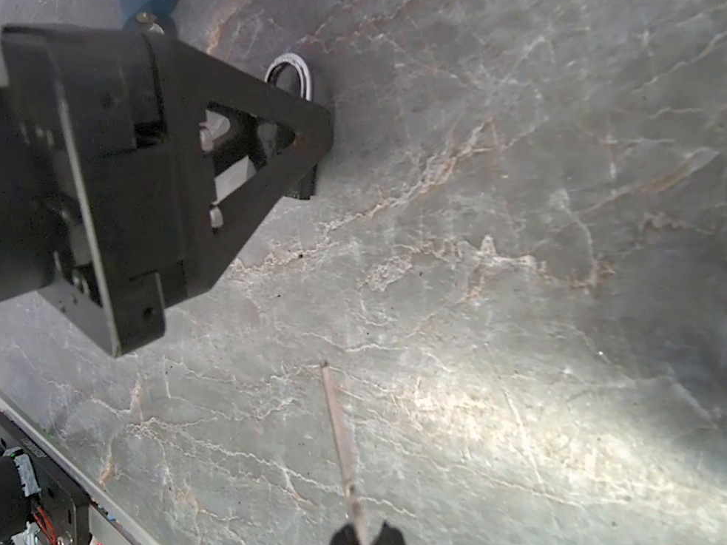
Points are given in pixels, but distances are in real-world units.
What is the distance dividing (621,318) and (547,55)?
2.80 inches

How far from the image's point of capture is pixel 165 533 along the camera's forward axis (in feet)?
0.993

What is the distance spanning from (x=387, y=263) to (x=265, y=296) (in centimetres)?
7.0

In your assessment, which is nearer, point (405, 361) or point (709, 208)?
point (709, 208)

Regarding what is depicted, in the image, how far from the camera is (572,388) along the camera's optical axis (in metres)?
0.144

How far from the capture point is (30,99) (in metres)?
0.105

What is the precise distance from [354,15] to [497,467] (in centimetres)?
15.4

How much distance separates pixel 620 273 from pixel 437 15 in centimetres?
9.4

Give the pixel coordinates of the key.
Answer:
[339, 432]

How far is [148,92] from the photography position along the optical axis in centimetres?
11.9

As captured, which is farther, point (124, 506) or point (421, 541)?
point (124, 506)

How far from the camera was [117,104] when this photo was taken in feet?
0.331

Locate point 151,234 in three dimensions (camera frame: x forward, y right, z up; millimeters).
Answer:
(115, -49, 8)

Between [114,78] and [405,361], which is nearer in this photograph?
[114,78]

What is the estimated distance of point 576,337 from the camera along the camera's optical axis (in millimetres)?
141

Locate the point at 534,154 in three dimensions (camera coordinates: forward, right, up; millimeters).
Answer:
(145, 50, 32)

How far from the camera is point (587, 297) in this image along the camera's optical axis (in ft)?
0.456

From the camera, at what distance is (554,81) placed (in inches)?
5.50
